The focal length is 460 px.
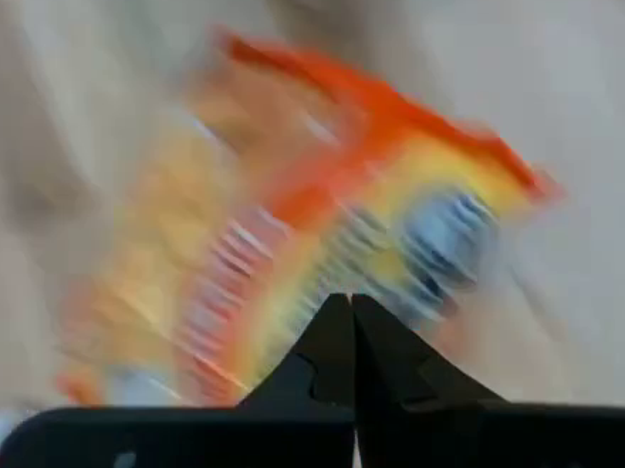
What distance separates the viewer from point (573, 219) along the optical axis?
128mm

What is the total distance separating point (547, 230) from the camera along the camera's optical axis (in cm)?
12.9

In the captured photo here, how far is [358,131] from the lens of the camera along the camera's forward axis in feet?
0.466

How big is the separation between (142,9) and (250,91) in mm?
53

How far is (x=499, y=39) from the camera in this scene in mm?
136

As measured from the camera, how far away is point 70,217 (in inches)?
6.33

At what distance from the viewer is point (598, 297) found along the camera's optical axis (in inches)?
4.93

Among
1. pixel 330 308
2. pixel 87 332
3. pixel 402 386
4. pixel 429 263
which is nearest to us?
pixel 402 386

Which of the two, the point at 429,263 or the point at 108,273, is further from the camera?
the point at 108,273

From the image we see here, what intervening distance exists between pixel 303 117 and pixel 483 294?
7.5cm

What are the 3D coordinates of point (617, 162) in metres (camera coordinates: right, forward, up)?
(0.082, 0.127, 0.019)

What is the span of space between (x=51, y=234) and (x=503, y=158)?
0.152 meters

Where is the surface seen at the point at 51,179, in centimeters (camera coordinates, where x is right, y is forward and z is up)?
(-9.4, 16.4, 2.0)

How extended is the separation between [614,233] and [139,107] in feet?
0.495

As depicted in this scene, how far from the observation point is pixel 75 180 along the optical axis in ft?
0.530

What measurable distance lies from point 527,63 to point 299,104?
0.221 ft

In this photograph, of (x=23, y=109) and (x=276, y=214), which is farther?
(x=23, y=109)

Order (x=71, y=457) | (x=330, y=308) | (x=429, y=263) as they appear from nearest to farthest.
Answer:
(x=71, y=457)
(x=330, y=308)
(x=429, y=263)

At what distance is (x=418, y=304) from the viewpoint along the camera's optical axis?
0.134 meters

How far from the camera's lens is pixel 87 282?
0.517ft

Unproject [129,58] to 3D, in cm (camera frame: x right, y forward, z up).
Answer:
(-6.4, 16.1, 6.1)

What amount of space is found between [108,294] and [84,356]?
0.023 meters
